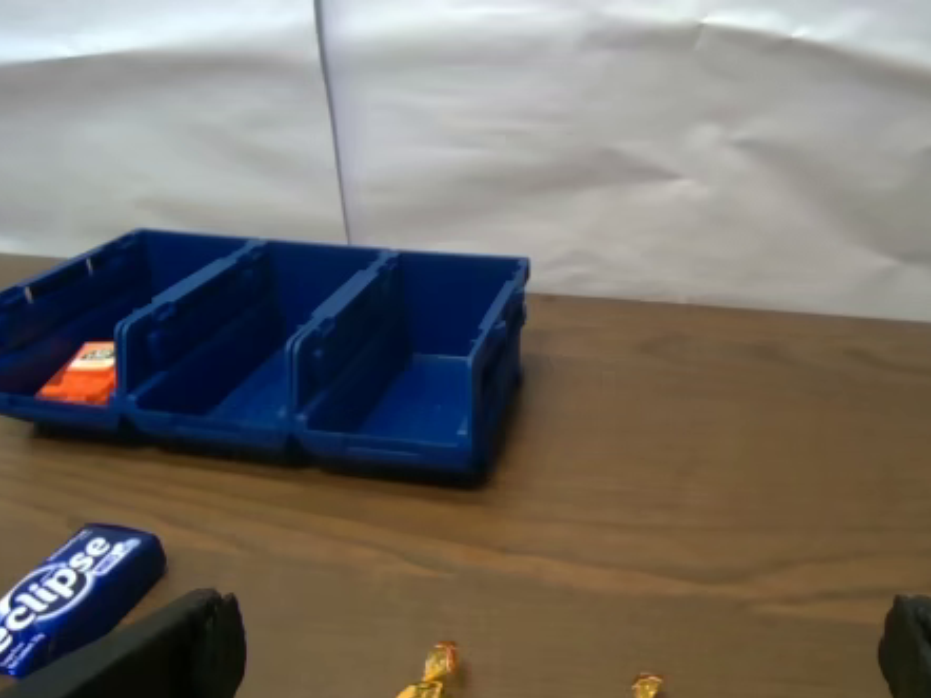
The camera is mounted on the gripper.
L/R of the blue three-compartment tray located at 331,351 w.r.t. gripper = left
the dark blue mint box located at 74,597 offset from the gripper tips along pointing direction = 128 mm
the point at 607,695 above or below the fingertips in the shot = below
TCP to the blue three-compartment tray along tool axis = 277 mm
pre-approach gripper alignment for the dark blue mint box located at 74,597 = 205 mm left, then 135 mm down
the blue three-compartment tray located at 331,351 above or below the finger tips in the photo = above
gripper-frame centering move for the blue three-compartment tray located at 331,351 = 140 mm left, then 93 mm down
